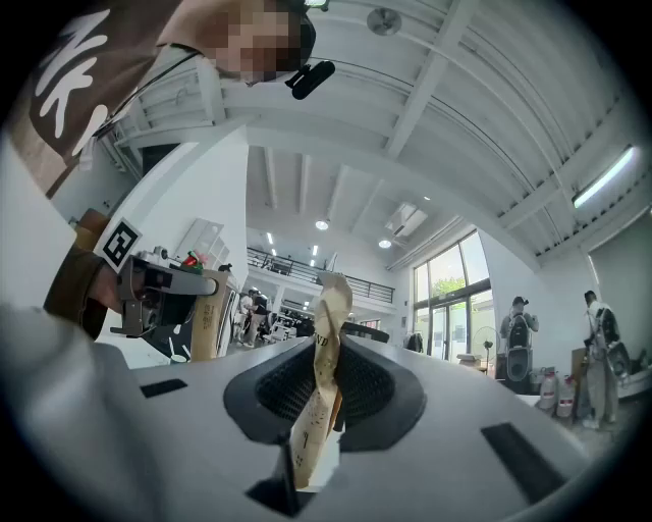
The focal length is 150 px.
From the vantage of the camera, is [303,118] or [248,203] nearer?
[303,118]

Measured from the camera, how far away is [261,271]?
6.677 meters

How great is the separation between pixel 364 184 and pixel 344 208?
1547mm

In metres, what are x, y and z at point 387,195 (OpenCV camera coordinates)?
(2.244, -2.362, 5.234)

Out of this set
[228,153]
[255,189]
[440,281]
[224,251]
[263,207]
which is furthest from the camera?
[263,207]

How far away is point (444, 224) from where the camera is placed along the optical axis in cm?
440.0

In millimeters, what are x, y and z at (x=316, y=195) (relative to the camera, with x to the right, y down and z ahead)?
(-466, -2787, 6409)

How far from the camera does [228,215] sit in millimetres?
2763

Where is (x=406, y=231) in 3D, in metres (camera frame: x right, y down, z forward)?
(3.322, -1.126, 5.914)

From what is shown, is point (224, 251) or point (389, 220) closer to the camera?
point (224, 251)

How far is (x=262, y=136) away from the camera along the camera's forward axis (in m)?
1.213

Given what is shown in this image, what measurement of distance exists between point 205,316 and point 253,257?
7.484 m

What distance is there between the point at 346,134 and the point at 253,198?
7.190 m

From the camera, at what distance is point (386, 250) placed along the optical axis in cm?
784.2

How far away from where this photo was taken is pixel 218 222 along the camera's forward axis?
2474 millimetres

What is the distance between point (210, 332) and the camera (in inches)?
7.32

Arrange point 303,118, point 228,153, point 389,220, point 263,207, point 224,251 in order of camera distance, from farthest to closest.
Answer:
1. point 263,207
2. point 389,220
3. point 224,251
4. point 228,153
5. point 303,118

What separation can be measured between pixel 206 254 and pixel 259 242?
18.266ft

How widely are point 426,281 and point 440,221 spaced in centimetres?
248.7

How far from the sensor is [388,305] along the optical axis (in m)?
6.886

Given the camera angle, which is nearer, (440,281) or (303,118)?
(303,118)

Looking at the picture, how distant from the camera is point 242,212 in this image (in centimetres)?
332.6

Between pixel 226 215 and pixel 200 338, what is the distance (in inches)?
128.26
